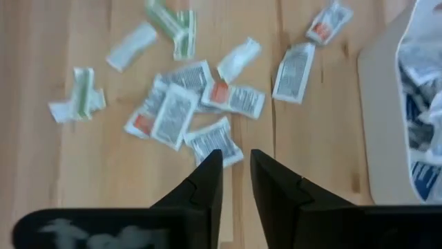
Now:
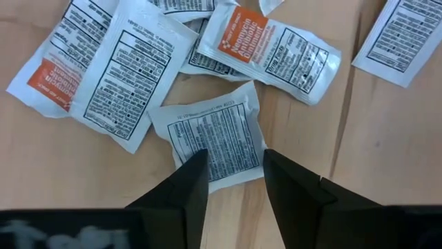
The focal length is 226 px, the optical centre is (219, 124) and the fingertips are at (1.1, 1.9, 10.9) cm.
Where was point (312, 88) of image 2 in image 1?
[254, 111]
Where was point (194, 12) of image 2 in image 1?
[198, 87]
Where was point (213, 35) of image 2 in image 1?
[206, 95]
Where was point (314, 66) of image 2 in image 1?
[252, 101]
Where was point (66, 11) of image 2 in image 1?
[148, 93]
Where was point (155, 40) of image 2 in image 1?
[183, 100]
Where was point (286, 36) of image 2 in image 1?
[237, 91]
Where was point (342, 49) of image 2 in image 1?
[265, 92]
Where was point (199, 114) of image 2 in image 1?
[204, 134]
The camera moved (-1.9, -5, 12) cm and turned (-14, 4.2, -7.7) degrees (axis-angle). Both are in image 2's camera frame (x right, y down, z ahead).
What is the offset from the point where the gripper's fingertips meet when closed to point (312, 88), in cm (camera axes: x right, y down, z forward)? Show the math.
In image 1: (254, 111)
Lens distortion: small
Without the rotation = (254, 111) rotated by (14, -4.2, 7.7) degrees = (244, 58)
Disparity in x = 244 - 312 = -68 px
Pixels from centre = 244 - 219 = 25 px
Depth = (focal length * move right - pixels from centre * move ahead) / disparity = (226 * (-1.9) - 25 * 12) / (-68) = (-429.4 - 300) / (-68) = -729.4 / (-68) = 10.7 cm
Right of the camera = (x - centre x) * depth / focal length = (312 - 219) * 10.7 / 226 = 4.4 cm
Down from the camera = (y - centre y) * depth / focal length = (88 - 124) * 10.7 / 226 = -1.7 cm
Offset = (right, down, depth) - fingertips = (4.4, -1.7, 10.7) - (1.1, 1.9, 10.9) = (3.3, -3.6, -0.2) cm
Between the fingers? no
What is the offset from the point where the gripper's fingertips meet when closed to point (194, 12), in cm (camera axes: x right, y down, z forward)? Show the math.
In image 1: (198, 87)
Lens distortion: small
Without the rotation = (198, 87) rotated by (14, -4.2, 7.7) degrees = (188, 22)
Disparity in y = 22 - 12 = 10 px
Pixels from centre = 22 - 124 = -102 px
Depth = (focal length * move down - pixels from centre * move ahead) / disparity = (226 * (-5) - (-102) * 12) / 10 = (-1130 - (-1224)) / 10 = 94 / 10 = 9.4 cm
Right of the camera = (x - centre x) * depth / focal length = (194 - 219) * 9.4 / 226 = -1.0 cm
Down from the camera = (y - centre y) * depth / focal length = (12 - 124) * 9.4 / 226 = -4.7 cm
Offset = (right, down, depth) - fingertips = (-1.0, -4.7, 9.4) - (1.1, 1.9, 10.9) = (-2.1, -6.6, -1.5) cm
Between the fingers? no
